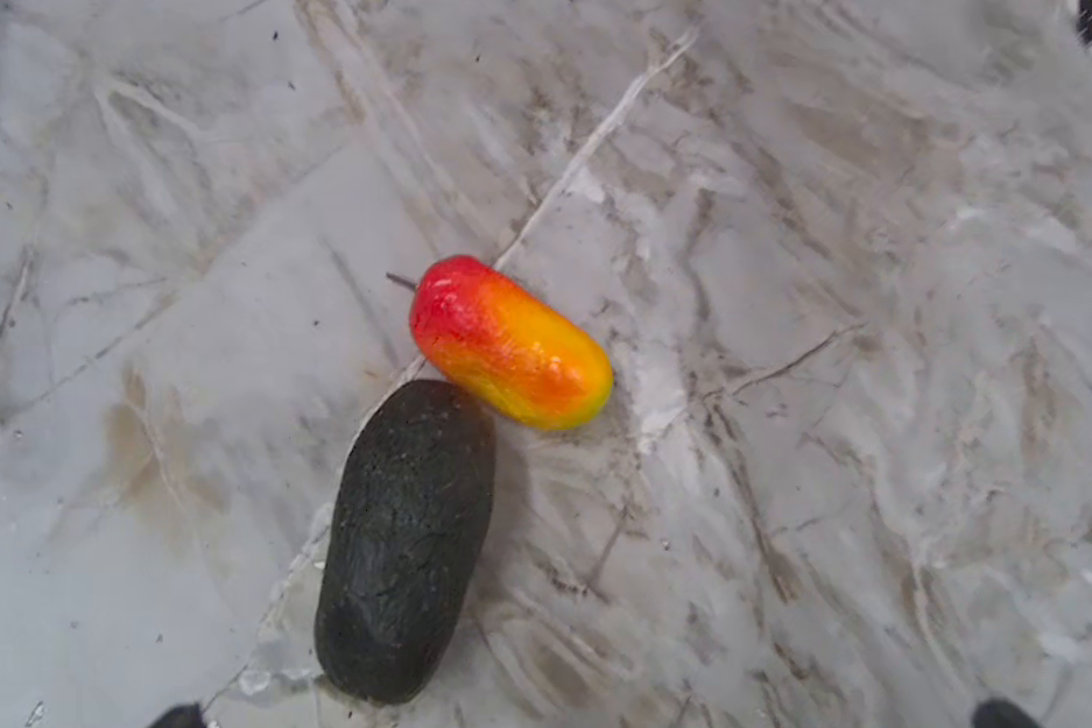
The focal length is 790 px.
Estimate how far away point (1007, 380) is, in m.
0.41
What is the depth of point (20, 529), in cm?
23.6
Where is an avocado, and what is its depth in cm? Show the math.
Position in the image: (411, 515)
Edge pixels: (332, 522), (477, 558)
Size in the image = sqrt((477 - 332)**2 + (558 - 522)**2) = 149 px
Real size ~ 4.4 cm
Depth = focal length * real size / size in the image = 790 * 4.4 / 149 = 23.3 cm
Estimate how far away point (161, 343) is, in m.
0.27
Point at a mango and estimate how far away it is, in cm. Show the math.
Position in the image: (497, 340)
Edge pixels: (417, 288), (599, 409)
Size in the image = sqrt((599 - 417)**2 + (409 - 288)**2) = 219 px
Real size ~ 7.7 cm
Depth = focal length * real size / size in the image = 790 * 7.7 / 219 = 27.8 cm
